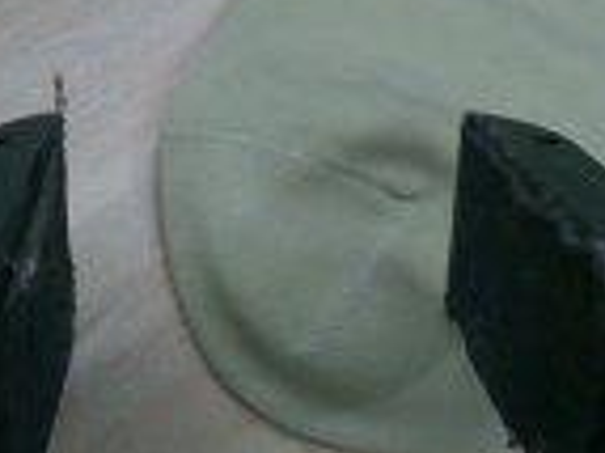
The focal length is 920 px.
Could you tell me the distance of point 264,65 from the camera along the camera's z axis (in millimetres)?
134

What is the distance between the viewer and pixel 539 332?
0.084m

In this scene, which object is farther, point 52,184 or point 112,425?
point 112,425

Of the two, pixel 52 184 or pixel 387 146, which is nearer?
pixel 52 184

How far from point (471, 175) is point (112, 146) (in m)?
0.050

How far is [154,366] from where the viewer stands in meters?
0.114

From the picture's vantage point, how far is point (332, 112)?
0.134 m

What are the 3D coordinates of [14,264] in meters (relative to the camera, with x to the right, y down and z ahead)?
(-0.023, 0.003, 0.072)

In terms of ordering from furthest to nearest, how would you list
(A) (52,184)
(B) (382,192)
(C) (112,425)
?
(B) (382,192), (C) (112,425), (A) (52,184)

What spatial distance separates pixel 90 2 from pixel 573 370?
3.36 inches

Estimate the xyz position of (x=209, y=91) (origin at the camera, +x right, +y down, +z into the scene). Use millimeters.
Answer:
(-13, -19, 129)

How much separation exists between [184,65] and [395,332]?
0.047 m

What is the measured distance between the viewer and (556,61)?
0.149m

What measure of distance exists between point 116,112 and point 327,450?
52 mm

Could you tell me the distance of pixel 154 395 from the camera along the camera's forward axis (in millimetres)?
112

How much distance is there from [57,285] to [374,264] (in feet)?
0.166

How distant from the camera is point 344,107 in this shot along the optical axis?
13.5 centimetres

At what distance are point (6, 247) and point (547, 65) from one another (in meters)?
0.102

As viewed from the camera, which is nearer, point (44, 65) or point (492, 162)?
point (492, 162)

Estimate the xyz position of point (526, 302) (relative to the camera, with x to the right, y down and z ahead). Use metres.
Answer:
(0.020, 0.006, 0.086)

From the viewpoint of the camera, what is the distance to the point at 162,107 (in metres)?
0.126

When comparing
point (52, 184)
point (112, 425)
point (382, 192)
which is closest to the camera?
point (52, 184)

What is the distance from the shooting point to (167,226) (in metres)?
0.120
